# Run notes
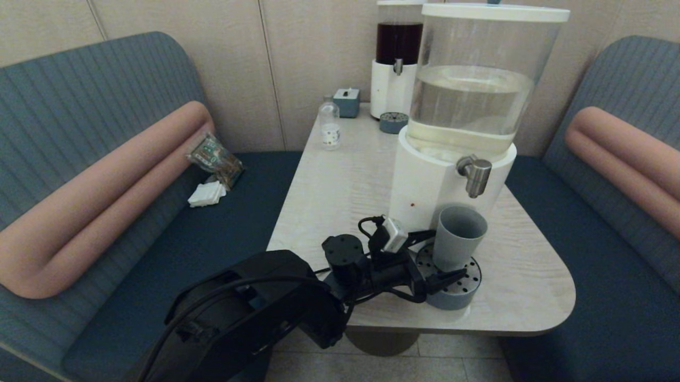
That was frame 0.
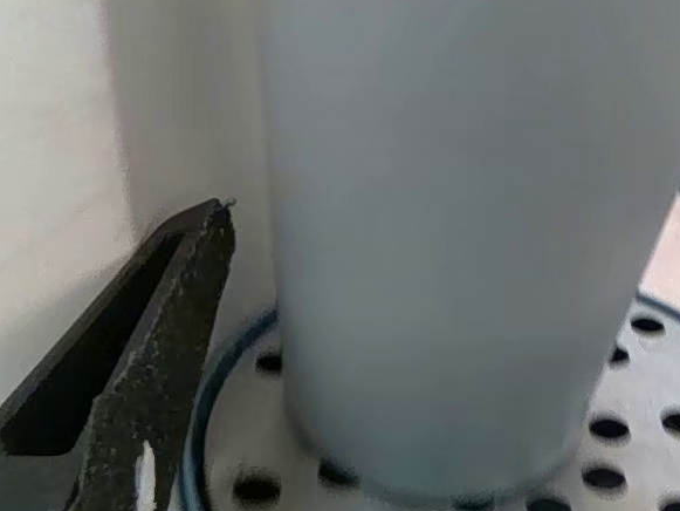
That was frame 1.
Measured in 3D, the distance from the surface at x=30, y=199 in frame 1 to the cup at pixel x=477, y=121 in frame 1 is 6.9 cm.
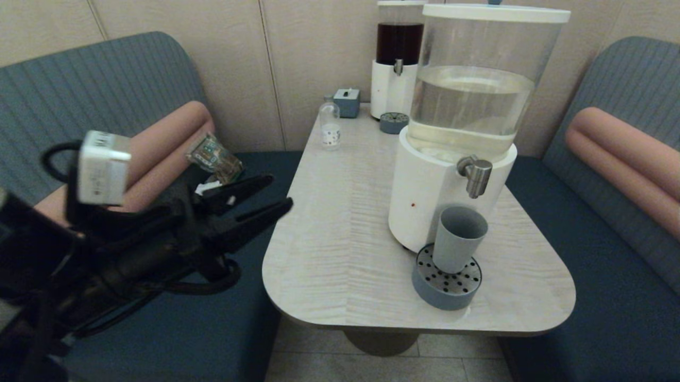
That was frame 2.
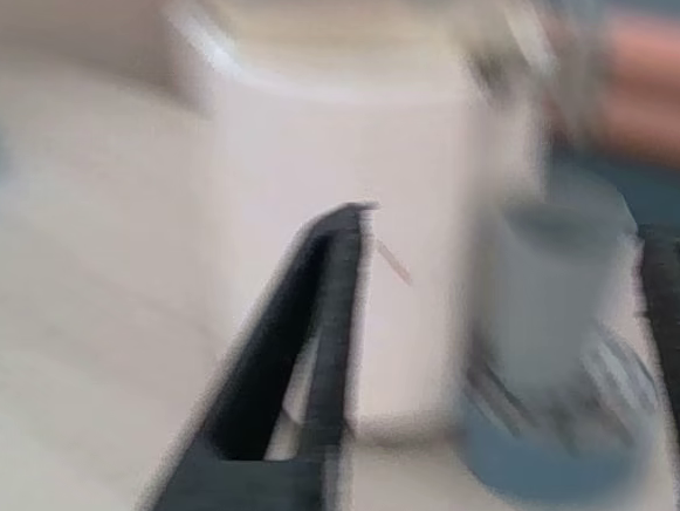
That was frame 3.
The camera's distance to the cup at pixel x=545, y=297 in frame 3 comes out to 42.0 cm.
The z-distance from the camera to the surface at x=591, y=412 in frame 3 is 45.9 cm.
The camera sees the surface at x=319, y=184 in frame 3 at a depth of 42.6 cm.
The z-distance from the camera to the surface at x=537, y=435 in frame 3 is 44.8 cm.
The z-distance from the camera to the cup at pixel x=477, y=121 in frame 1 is 10.1 cm.
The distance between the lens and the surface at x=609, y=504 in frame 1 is 15.3 cm.
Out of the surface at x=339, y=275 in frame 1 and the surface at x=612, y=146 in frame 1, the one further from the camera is the surface at x=339, y=275 in frame 1.
